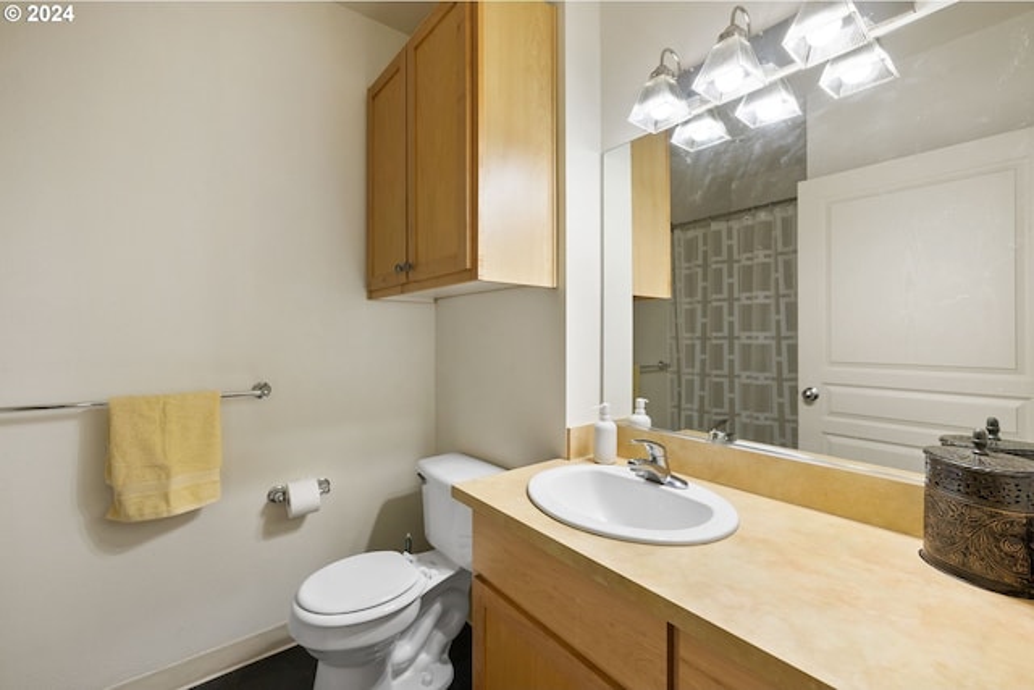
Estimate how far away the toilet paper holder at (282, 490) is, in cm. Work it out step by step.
Edges: (266, 497), (330, 486)
Real size ≈ 25.0 cm
Size in the image = sqrt((330 - 266)^2 + (497 - 486)^2) = 65 px
Focal length ≈ 430 px
Distance = focal length * real size / size in the image = 430 * 25.0 / 65 = 165.4 cm
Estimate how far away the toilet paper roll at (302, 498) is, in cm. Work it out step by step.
Edges: (304, 479), (304, 516)
Real size ≈ 14.0 cm
Size in the image = 516 - 479 = 37 px
Distance = focal length * real size / size in the image = 430 * 14.0 / 37 = 162.7 cm
